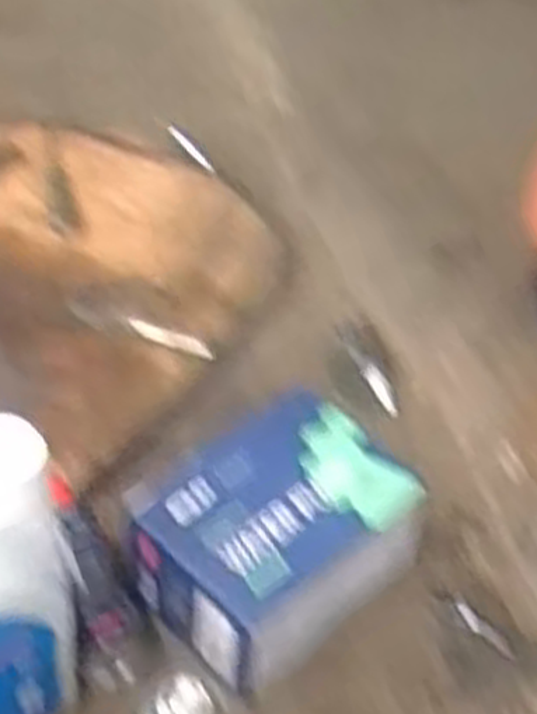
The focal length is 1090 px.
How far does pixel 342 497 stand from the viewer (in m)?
0.943

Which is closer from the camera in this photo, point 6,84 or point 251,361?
point 251,361

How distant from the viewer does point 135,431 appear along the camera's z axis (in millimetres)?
1135

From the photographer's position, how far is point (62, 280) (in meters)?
1.282

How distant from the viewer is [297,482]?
37.19 inches

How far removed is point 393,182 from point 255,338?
1.100 feet

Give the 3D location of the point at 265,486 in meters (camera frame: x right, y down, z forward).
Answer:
(-0.002, 0.110, 0.945)

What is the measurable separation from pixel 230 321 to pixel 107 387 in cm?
17.0

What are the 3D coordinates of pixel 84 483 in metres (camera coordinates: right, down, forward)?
(-0.182, 0.125, 1.106)

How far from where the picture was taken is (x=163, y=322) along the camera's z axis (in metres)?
1.241

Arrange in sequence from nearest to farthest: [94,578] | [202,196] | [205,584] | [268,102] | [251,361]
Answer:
[205,584] < [94,578] < [251,361] < [202,196] < [268,102]

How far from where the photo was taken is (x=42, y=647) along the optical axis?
78.6 centimetres

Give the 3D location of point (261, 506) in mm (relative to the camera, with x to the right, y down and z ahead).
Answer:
(-5, 124, 929)

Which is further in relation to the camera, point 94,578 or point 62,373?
point 62,373

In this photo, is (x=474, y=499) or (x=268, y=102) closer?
(x=474, y=499)

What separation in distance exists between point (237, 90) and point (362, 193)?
34.6 cm

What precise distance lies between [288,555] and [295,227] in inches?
22.42

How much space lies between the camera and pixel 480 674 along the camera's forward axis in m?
0.956

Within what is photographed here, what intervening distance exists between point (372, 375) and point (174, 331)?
0.742ft

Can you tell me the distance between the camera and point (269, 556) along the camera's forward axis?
0.904 meters

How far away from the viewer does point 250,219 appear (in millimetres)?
1353

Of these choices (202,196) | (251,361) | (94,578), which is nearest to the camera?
(94,578)

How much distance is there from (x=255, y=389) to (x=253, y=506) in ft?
0.865
